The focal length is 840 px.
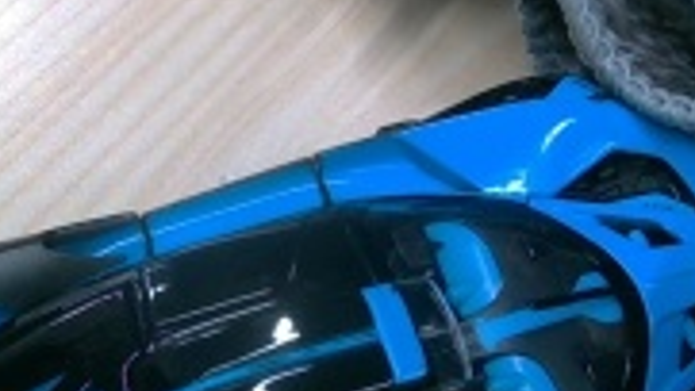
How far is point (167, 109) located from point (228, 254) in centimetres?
5.2

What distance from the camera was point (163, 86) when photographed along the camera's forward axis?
0.152 meters

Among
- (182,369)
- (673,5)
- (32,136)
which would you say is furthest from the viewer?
(32,136)

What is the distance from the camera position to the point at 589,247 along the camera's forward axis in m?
0.108

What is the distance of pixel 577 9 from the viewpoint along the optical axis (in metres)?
0.122

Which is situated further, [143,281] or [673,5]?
[673,5]

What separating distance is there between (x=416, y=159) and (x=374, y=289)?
0.022 metres

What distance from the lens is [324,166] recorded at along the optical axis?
116 mm

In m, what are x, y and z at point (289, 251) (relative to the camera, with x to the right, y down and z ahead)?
(-0.008, 0.007, 0.106)

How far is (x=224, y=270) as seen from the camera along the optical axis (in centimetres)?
10.5

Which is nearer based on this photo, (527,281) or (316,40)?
(527,281)

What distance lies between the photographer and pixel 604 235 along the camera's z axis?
0.109 meters

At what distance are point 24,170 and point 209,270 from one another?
0.184ft

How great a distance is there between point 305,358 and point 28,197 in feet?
0.225

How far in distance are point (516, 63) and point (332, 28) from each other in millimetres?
35

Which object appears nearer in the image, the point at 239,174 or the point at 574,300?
the point at 574,300

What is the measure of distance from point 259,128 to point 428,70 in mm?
33

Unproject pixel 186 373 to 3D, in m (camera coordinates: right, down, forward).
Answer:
(-0.019, 0.021, 0.096)

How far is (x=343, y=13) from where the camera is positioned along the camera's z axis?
160mm

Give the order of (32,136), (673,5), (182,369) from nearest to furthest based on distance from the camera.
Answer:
(182,369) → (673,5) → (32,136)

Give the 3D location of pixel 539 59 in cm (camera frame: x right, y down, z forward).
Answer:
(3.2, -2.3, 14.4)

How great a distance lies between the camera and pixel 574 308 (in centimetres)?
10.4

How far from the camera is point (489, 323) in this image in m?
0.101
